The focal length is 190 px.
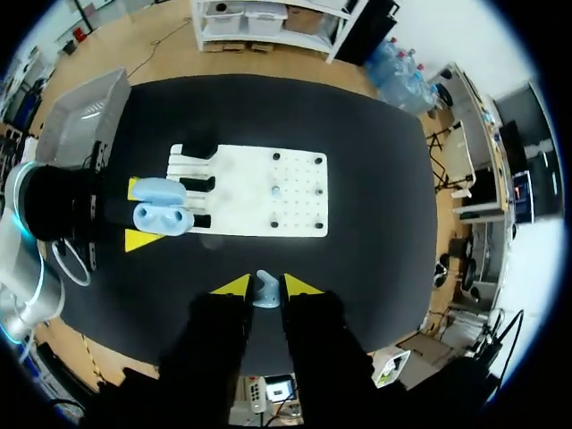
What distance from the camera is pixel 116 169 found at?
28.7 centimetres

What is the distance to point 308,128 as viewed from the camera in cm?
35.5

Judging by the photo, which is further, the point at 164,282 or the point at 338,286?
the point at 338,286

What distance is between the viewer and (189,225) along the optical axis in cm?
13.2

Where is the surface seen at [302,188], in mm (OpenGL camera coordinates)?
(50, 37, -336)

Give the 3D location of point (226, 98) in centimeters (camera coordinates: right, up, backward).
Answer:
(-9.9, 22.7, -33.6)

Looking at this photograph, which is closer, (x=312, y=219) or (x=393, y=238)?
(x=312, y=219)

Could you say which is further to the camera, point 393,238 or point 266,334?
point 393,238

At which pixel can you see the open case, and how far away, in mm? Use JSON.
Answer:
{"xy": [162, 208], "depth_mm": 126}

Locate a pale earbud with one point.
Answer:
(265, 290)

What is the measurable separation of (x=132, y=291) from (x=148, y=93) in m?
0.44

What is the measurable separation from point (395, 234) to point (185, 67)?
1.73 m

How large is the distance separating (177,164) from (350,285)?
40.8 cm

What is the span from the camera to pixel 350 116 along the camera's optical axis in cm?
37.6

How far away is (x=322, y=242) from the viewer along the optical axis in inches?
13.37

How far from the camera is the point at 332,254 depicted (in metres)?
0.34

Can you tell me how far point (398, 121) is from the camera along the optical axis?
1.329 feet

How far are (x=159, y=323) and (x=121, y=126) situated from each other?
436 mm

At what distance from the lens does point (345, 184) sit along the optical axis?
35.7 centimetres
